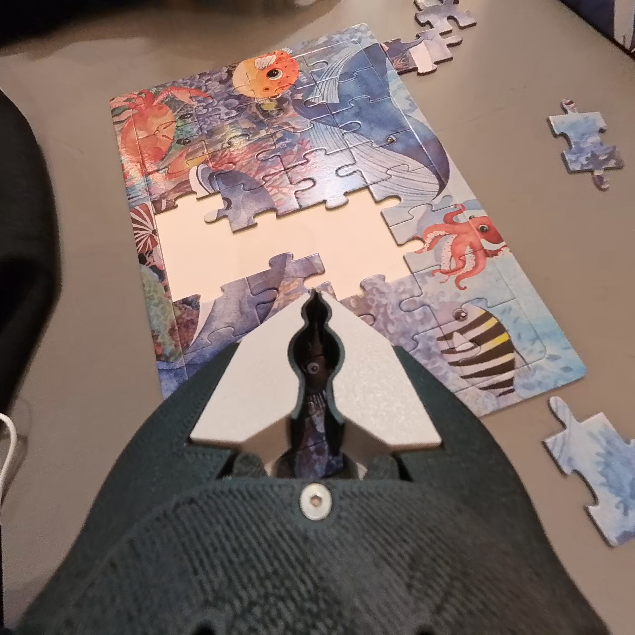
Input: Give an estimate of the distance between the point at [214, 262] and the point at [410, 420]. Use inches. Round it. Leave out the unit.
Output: 6
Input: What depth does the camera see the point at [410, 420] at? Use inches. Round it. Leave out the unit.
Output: 3
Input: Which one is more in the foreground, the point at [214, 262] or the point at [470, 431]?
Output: point at [470, 431]
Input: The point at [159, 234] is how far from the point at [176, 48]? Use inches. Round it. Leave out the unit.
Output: 7
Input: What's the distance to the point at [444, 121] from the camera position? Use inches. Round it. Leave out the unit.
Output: 7
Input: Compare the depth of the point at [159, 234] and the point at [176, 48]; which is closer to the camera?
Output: point at [159, 234]
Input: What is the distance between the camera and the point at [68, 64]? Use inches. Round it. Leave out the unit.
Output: 9
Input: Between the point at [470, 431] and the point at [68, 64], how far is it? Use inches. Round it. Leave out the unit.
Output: 15
